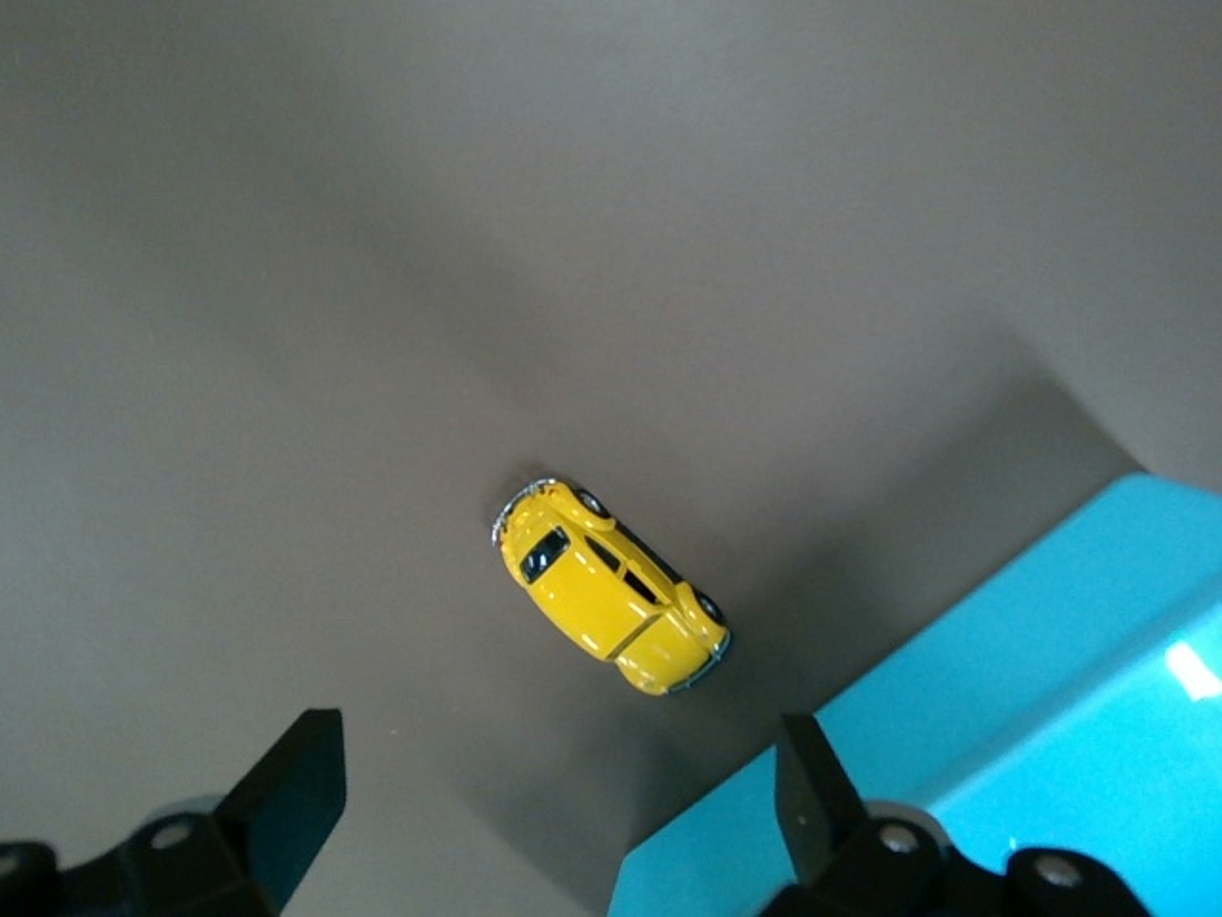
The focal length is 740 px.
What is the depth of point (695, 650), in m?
0.317
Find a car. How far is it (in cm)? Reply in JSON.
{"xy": [611, 612], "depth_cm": 30.7}
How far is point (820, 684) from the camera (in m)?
0.342
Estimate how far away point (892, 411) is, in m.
0.305
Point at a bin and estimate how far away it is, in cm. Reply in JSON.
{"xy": [993, 690], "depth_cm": 25.0}
